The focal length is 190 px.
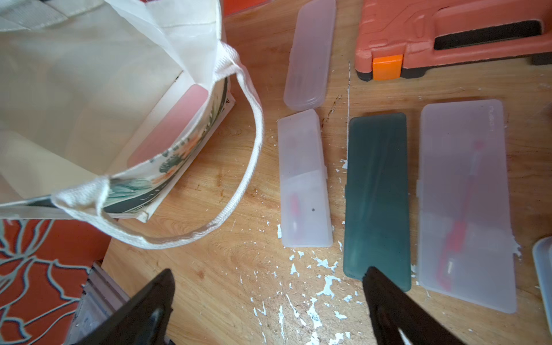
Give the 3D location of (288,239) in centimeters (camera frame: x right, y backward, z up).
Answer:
(2.7, -28.4, -9.6)

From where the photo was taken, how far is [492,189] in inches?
7.65

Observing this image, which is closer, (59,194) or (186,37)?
(59,194)

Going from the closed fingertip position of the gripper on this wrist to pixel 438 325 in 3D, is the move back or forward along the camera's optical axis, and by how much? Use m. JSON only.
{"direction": "back", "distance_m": 0.033}

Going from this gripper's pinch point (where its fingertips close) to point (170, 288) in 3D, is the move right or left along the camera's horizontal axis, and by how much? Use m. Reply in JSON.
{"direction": "left", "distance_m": 0.048}

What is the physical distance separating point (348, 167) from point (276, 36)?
0.343m

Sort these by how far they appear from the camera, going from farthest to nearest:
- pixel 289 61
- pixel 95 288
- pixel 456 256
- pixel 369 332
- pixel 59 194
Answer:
pixel 95 288, pixel 289 61, pixel 369 332, pixel 456 256, pixel 59 194

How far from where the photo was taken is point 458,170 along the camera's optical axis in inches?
8.29

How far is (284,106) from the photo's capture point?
0.375m

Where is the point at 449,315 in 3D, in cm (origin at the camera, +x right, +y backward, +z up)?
(18.4, -19.8, -14.1)

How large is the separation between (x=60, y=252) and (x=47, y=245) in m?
0.034

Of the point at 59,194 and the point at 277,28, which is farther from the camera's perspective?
the point at 277,28

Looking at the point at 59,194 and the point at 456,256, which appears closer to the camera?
the point at 59,194

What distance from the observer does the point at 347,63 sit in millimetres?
334

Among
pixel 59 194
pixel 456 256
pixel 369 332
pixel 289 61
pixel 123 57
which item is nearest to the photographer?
pixel 59 194

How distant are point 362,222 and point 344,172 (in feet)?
0.251

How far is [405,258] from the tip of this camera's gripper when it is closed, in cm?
19.0

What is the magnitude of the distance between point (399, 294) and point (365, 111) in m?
0.272

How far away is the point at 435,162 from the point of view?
22.1cm

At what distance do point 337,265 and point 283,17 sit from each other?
486mm

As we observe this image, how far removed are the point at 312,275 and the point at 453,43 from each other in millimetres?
325

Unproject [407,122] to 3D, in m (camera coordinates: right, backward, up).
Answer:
(0.188, -0.265, 0.059)

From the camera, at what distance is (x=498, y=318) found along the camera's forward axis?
18.3 centimetres

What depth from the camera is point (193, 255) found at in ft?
1.243

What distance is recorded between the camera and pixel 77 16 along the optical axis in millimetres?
244

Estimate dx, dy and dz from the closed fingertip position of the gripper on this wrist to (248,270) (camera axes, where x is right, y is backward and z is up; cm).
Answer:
(-3.6, -22.1, -10.5)

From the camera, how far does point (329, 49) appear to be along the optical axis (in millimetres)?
352
